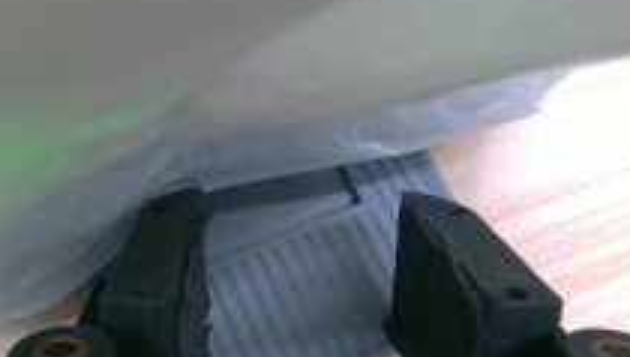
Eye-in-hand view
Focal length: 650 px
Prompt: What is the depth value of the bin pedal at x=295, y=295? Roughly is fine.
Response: 10 centimeters

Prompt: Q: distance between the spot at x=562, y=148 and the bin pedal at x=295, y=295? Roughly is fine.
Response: 8 centimeters

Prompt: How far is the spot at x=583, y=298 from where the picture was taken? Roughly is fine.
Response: 13 centimeters

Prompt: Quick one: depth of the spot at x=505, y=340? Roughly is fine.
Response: 7 centimeters

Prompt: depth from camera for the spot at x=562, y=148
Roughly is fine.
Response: 15 centimeters

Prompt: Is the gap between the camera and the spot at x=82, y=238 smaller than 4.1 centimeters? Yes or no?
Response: no

